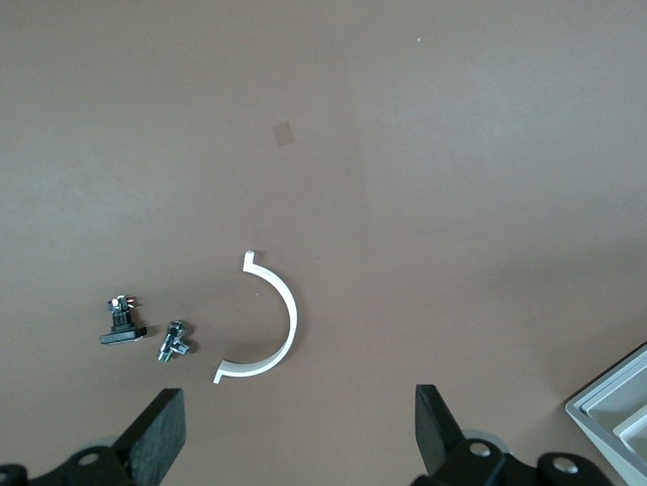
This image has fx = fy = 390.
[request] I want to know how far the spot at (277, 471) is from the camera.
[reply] around 59.1 centimeters
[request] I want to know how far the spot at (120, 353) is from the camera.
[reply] around 56.7 centimeters
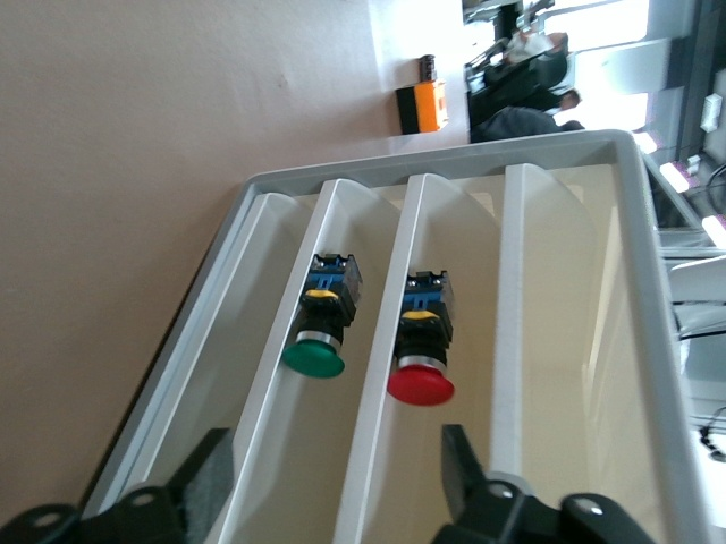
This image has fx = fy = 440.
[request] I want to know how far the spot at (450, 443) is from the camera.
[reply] around 13.7 centimeters
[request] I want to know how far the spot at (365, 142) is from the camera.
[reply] around 61.8 centimeters
